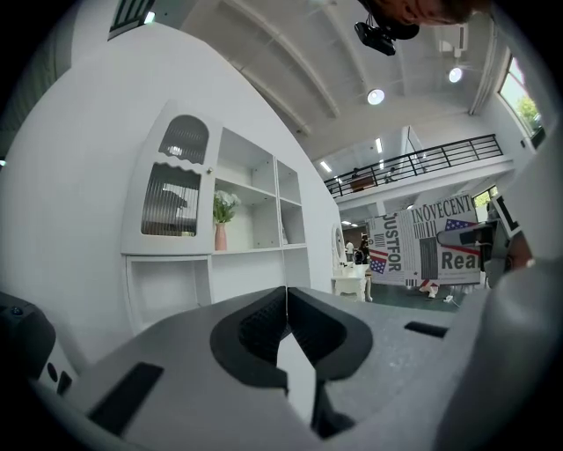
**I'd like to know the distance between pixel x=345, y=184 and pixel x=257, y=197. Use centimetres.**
467.6 centimetres.

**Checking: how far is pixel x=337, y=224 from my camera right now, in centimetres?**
243.4 centimetres.

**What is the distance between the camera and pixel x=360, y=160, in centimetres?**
487.3 centimetres.

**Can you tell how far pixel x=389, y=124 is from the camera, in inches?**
129.4 inches.

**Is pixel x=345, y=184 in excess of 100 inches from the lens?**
Yes.

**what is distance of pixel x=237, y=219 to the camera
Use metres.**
0.823 metres.

